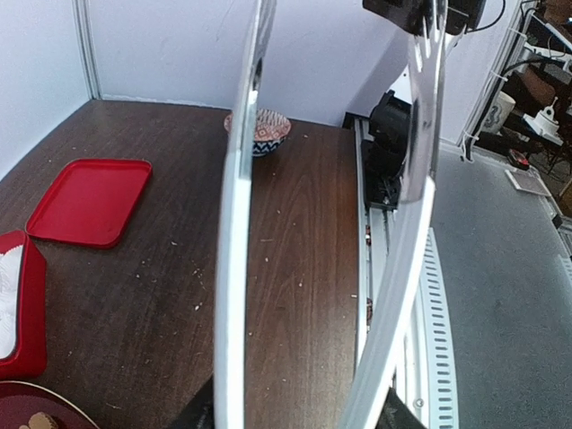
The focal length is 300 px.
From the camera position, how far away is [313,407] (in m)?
0.262

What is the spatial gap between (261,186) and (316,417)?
13.56 inches

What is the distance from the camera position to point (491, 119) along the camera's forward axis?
729 millimetres

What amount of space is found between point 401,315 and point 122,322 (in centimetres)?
33.4

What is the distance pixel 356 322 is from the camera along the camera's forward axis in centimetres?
33.4

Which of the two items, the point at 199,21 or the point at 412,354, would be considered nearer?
the point at 412,354

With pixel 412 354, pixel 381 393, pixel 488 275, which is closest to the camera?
pixel 381 393

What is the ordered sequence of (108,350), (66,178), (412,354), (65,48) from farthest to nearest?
(65,48) → (66,178) → (412,354) → (108,350)

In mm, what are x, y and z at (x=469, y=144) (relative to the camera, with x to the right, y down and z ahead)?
(451, -178, 643)

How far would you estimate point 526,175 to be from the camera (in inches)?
24.96

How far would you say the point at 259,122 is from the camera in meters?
0.561

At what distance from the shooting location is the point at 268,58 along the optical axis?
0.621m

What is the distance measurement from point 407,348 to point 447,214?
27.6cm

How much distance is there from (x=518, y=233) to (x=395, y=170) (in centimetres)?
28.9

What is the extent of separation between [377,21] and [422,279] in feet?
1.681

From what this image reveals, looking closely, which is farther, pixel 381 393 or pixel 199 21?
pixel 199 21

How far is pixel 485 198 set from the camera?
0.535m

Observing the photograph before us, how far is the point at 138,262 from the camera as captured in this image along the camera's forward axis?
0.358m

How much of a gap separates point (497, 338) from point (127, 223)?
0.545 m

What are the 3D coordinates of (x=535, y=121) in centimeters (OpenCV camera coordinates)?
(101.9, -39.2, 91.1)

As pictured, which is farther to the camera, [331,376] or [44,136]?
[44,136]

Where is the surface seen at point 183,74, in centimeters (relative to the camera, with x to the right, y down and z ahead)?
(-25.5, -34.8, 67.3)

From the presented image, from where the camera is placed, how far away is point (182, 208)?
43.2 cm
